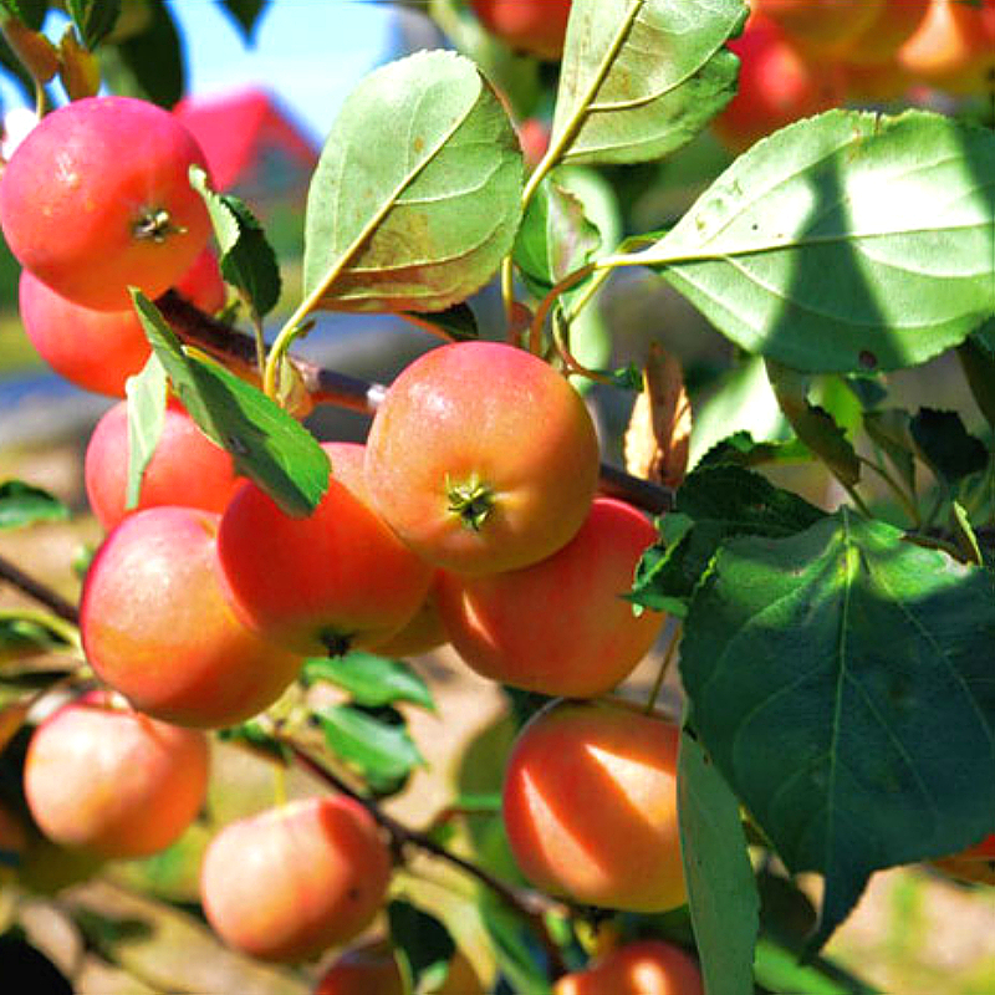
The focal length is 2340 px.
the point at 62,823 vs the ripe apple near 483,457 closest: ripe apple near 483,457
estimated depth of the brown branch near 353,391 (centimeters): 45
the young leaf near 413,190 range from camera (centimeters): 41
the point at 866,673 distance to camera (centimeters): 37
d(the young leaf near 413,190, the brown branch near 353,391) (centimeters): 5
camera depth of the point at 320,275 (centimeters): 42
